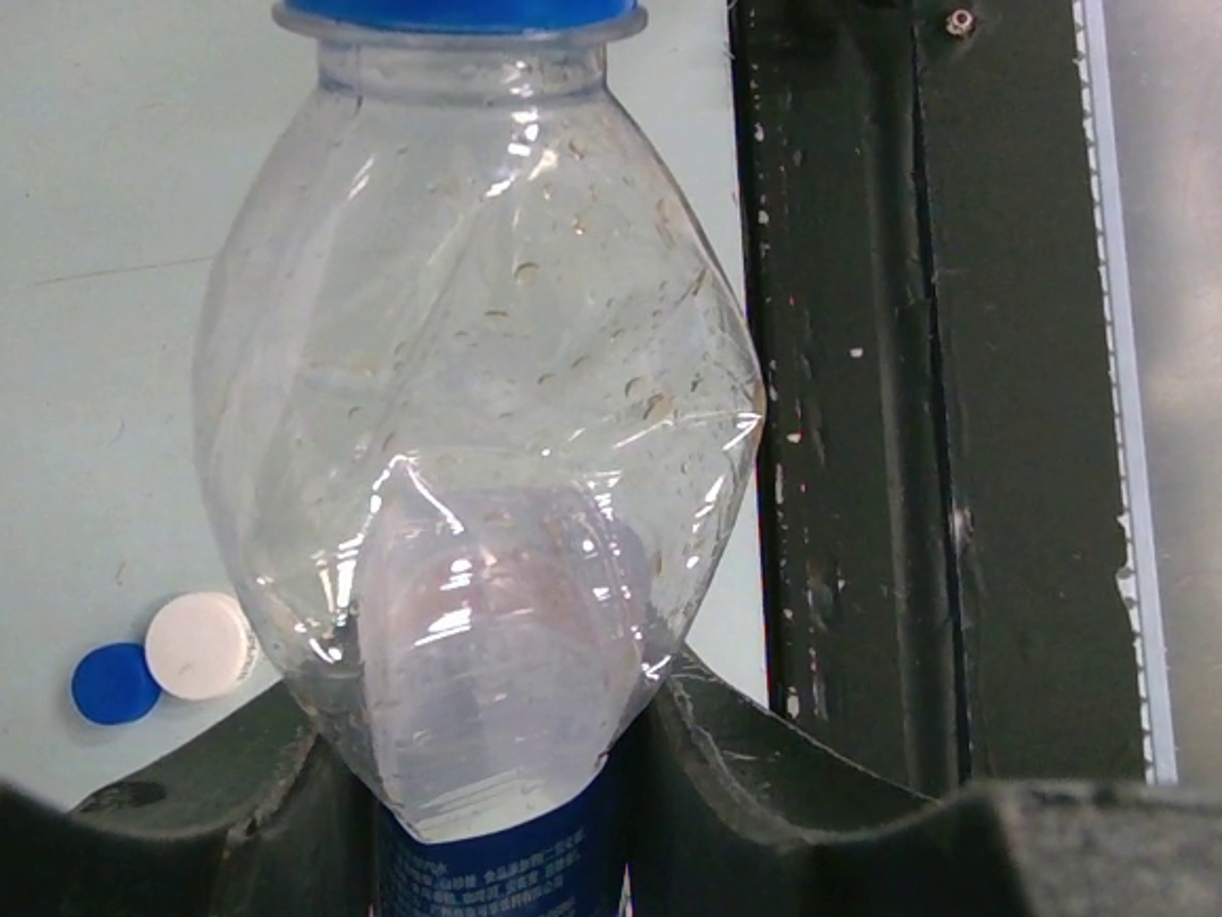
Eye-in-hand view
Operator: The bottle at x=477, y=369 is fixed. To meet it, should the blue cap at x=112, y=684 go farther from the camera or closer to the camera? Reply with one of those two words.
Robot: Closer.
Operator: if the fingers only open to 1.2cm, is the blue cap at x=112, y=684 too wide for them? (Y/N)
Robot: Y.
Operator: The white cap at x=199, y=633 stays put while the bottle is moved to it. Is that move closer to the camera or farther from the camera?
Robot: Farther.
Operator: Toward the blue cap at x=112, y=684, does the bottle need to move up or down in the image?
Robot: Down.
